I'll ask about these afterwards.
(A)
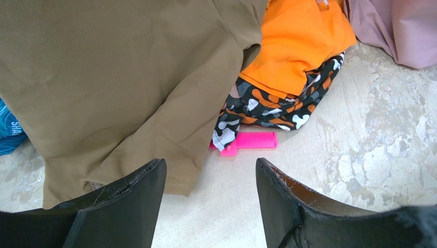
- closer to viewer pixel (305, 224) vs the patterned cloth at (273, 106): Pixel (305, 224).
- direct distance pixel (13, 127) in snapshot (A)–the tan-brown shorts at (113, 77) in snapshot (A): 17.3 cm.
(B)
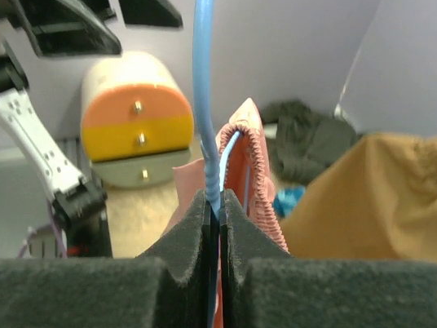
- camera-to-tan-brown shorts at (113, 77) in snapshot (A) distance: 20.0 cm.
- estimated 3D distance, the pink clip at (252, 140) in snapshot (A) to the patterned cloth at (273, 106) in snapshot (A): 6.2 cm.
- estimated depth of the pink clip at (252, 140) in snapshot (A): 34.2 cm.
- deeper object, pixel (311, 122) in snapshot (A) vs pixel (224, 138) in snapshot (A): Pixel (311, 122) in snapshot (A).
